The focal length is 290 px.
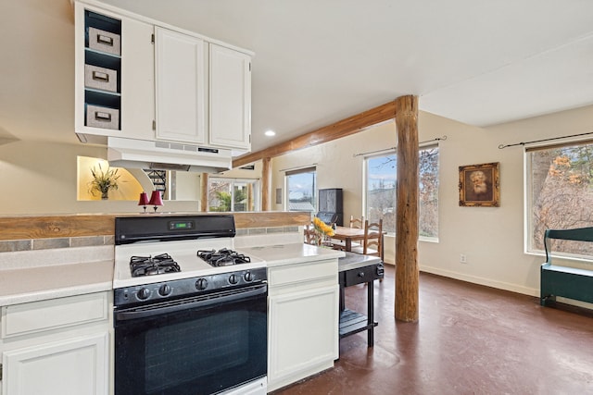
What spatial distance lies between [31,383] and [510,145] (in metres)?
5.19

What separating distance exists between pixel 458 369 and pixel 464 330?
2.54 ft

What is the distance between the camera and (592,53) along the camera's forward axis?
2260 millimetres

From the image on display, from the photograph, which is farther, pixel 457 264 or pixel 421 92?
pixel 457 264

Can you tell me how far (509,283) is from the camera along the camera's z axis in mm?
4035

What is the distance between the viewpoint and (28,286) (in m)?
1.24

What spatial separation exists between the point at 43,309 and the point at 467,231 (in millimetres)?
4999

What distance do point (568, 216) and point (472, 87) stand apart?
7.26 feet

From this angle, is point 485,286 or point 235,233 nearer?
point 235,233

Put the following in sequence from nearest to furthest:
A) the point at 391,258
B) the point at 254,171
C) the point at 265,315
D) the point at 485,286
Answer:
the point at 265,315, the point at 485,286, the point at 391,258, the point at 254,171

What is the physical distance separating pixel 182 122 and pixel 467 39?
207cm

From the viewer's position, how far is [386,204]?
5.79 metres

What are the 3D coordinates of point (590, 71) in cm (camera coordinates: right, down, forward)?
(263, -112, 257)

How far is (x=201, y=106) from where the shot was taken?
2.00 m

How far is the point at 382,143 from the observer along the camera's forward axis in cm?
571

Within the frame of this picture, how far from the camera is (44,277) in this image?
137cm

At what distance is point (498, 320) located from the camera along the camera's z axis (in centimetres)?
305

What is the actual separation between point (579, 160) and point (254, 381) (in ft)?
14.4

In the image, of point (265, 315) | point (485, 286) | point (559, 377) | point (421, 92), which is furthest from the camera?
point (485, 286)

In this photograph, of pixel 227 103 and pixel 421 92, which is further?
pixel 421 92

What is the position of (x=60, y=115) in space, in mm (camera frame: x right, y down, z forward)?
(-3176, -1111, 3881)

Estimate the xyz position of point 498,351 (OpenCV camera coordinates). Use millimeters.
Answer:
(1688, 1296, 2414)

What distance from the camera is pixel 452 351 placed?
2.43 m
